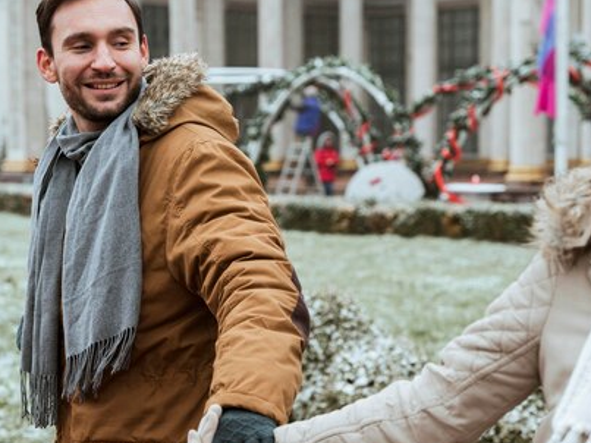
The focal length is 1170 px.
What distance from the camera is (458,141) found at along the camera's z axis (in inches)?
761

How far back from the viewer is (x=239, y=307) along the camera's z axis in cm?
238

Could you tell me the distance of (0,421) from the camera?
729cm

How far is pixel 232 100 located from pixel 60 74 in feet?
77.6

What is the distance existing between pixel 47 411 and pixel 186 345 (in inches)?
15.9

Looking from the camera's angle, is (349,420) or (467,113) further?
(467,113)

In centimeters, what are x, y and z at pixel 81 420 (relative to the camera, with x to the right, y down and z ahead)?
(-50, 46, 272)

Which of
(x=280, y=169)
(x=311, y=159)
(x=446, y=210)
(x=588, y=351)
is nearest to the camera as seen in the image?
(x=588, y=351)

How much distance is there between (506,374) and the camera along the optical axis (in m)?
2.03

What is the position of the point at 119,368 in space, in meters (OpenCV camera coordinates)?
(-0.39, 0.33, 2.60)

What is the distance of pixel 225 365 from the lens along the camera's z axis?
2.27 m

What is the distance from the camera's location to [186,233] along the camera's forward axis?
8.51ft

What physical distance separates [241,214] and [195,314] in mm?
293

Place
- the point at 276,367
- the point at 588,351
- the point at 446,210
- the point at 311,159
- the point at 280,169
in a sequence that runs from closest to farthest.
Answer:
1. the point at 588,351
2. the point at 276,367
3. the point at 446,210
4. the point at 311,159
5. the point at 280,169

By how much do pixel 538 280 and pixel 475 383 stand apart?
0.71 ft

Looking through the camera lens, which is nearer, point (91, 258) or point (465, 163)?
point (91, 258)

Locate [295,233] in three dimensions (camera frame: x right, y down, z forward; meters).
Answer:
(0.00, 0.20, 18.57)

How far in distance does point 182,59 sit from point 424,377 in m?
1.08

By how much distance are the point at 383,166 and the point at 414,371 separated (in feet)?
43.1

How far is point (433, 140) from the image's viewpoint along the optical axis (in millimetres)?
31763

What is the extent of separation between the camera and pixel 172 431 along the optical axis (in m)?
2.63

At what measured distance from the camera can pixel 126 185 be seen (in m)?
2.64

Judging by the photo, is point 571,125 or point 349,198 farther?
point 571,125
